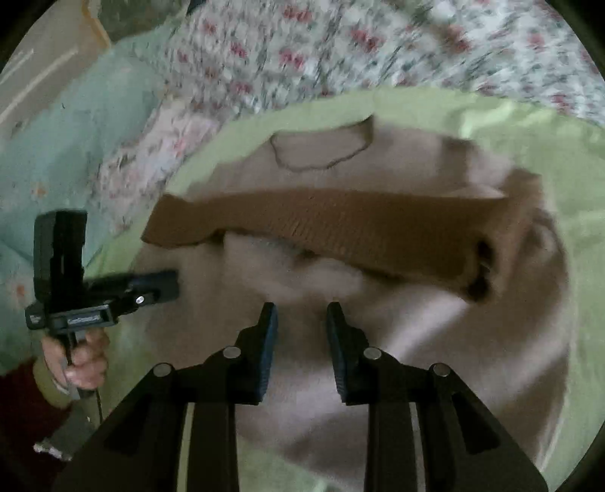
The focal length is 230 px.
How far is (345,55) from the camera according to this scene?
27.2 centimetres

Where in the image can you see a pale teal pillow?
(76, 128)

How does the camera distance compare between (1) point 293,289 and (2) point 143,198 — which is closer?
(1) point 293,289

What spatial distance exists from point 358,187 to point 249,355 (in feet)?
0.58

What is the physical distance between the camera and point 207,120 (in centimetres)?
50.9

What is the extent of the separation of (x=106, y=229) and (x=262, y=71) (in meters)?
0.58

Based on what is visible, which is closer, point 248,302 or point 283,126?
point 248,302

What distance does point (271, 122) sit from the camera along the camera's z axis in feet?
1.25

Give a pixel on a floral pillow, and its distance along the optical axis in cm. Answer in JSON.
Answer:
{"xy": [163, 144], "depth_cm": 46.4}

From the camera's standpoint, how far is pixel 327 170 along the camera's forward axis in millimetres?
240

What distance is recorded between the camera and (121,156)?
44.5 cm

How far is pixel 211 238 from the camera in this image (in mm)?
194

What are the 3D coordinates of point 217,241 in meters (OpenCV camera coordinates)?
(-0.072, -0.007, 0.192)

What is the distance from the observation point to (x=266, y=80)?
1.220 ft

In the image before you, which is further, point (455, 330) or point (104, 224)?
point (104, 224)

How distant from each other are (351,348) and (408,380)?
26 mm

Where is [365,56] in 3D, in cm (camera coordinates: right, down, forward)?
(10.1, -30.0, 25.8)

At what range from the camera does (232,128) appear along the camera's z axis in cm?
45.6

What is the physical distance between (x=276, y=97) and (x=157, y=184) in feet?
1.17
